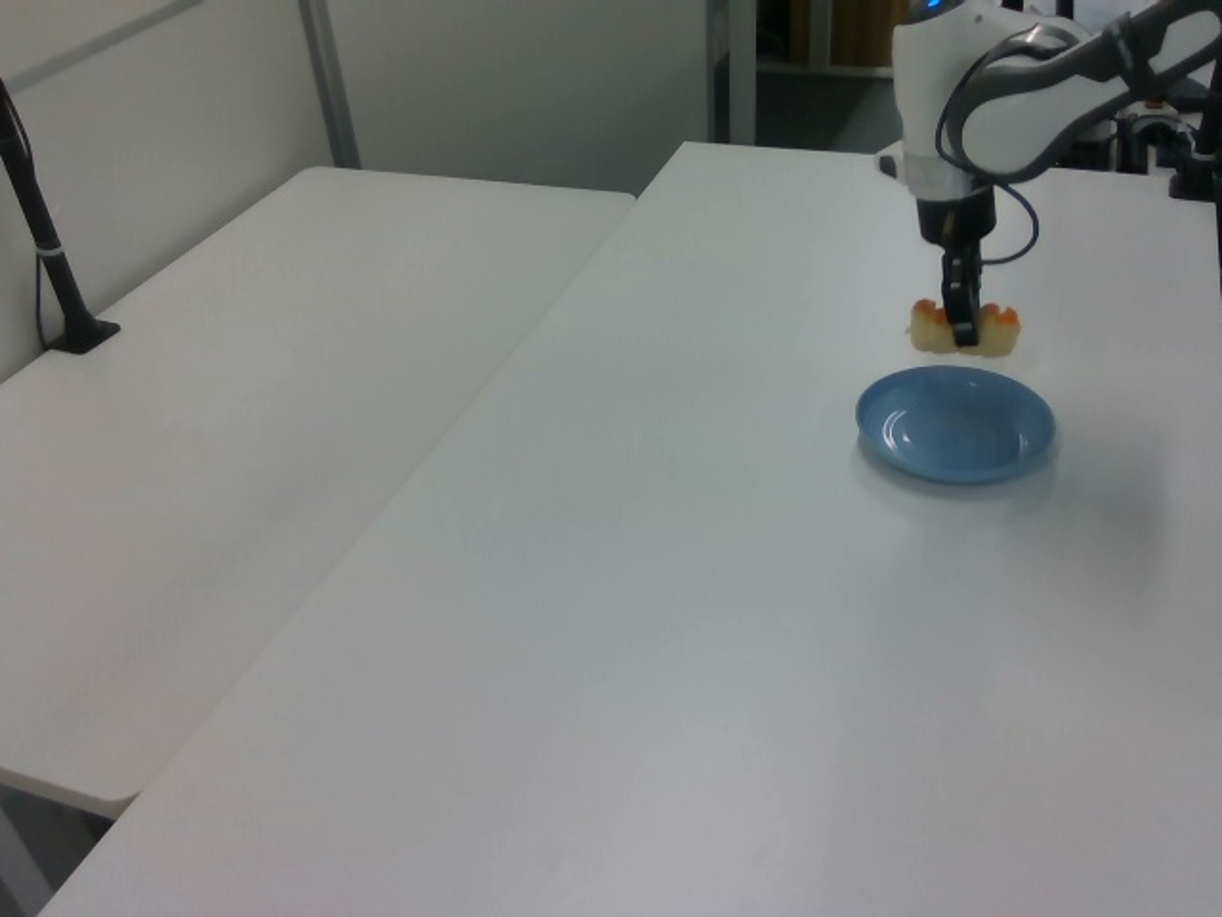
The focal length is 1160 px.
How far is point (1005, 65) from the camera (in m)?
0.972
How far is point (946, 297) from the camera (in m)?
1.161
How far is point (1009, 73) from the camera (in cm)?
95.8
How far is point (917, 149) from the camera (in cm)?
110.3
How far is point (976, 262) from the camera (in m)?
1.178
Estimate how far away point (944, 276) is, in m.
1.195
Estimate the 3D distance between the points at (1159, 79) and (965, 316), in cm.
33.1
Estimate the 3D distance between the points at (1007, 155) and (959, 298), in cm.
21.4
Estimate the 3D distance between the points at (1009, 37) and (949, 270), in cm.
23.2
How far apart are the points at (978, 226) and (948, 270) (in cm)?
5.2
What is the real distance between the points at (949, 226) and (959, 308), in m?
0.084
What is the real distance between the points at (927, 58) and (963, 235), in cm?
18.5
